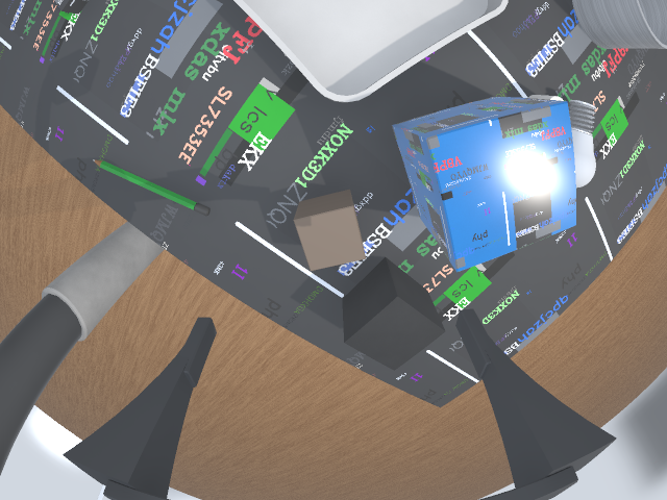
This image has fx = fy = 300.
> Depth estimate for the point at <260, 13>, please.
~16.5 cm
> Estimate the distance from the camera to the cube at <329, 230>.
~20.3 cm
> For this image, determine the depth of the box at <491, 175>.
~13.6 cm
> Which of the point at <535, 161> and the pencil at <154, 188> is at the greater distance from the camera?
the pencil at <154, 188>
